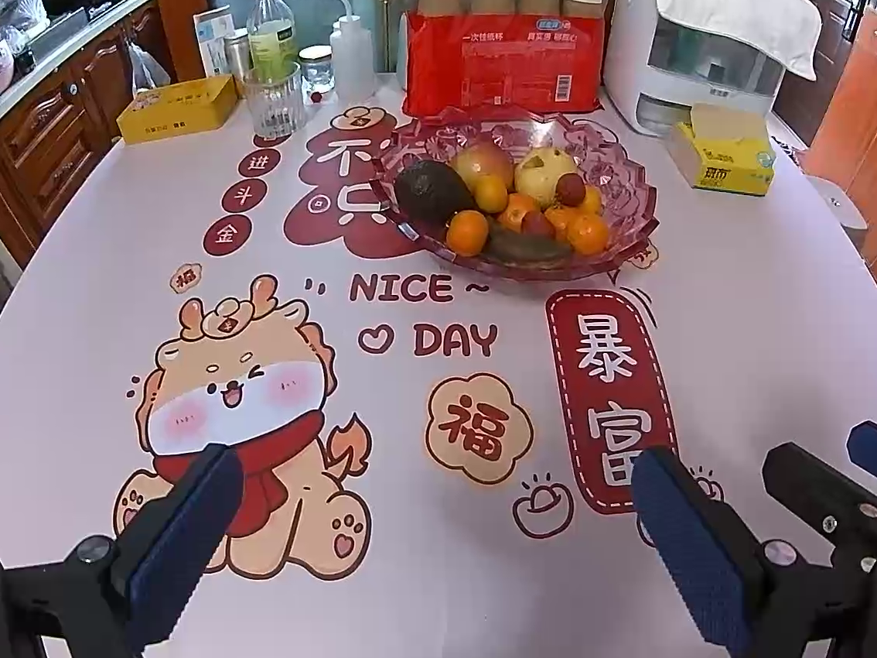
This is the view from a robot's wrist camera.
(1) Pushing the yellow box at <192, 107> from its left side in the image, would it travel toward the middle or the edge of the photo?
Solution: the middle
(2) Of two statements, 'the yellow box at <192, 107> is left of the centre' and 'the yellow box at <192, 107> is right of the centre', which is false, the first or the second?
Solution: the second
